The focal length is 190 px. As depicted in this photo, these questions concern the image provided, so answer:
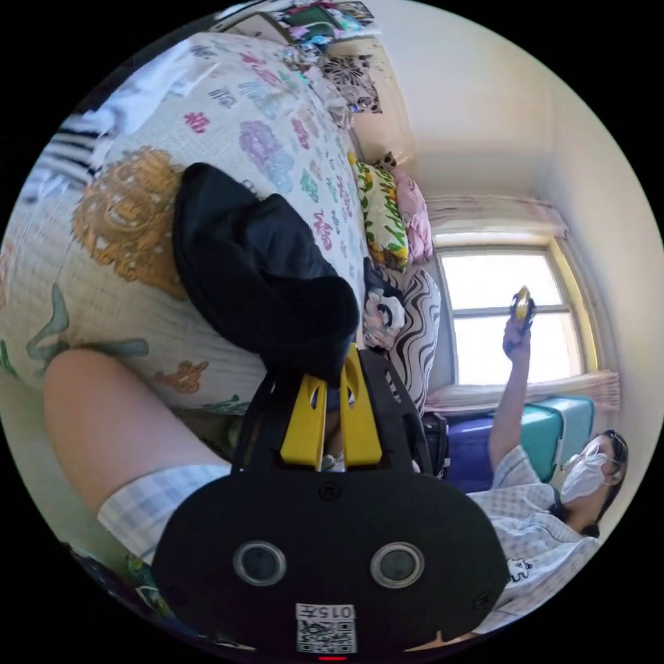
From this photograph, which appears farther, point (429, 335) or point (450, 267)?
point (450, 267)

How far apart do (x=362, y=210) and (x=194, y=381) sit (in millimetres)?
1613

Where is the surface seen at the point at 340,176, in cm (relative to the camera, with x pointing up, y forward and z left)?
(87.8, 83.4, -3.3)

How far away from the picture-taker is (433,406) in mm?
1259

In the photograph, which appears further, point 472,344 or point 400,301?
point 472,344

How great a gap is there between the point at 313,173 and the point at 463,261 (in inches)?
85.41

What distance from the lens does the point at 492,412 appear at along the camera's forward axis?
40.32 inches

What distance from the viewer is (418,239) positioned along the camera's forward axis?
1.519m

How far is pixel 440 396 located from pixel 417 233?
137.4 centimetres

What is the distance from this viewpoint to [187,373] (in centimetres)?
20.2

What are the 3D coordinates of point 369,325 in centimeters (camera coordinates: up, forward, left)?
(7.3, 100.7, -18.1)

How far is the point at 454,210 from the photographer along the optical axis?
1755 mm

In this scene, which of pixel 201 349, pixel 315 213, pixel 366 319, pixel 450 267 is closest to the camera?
pixel 201 349

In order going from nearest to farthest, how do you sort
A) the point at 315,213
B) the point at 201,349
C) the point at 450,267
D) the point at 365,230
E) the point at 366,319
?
the point at 201,349
the point at 315,213
the point at 366,319
the point at 365,230
the point at 450,267

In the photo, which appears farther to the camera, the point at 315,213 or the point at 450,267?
the point at 450,267

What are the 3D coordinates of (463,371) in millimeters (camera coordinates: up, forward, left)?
(-305, 1577, -1217)

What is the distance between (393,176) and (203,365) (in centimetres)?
230.8

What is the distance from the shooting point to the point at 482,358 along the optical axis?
1.551 m

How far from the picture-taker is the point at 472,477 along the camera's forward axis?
65.4 cm

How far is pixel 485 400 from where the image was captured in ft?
3.691

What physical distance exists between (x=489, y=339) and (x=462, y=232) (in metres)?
1.240

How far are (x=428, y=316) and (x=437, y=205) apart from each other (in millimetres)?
1749

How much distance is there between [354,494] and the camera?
1.78 inches
